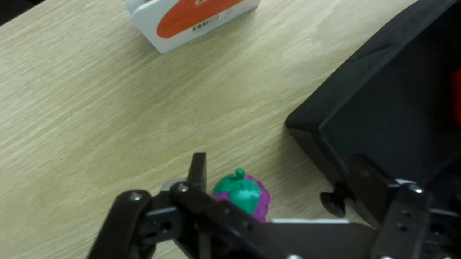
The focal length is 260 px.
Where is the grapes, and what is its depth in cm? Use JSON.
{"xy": [241, 191], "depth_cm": 20.1}
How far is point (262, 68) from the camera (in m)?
0.226
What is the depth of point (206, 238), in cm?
9.6
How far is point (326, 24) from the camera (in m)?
0.227
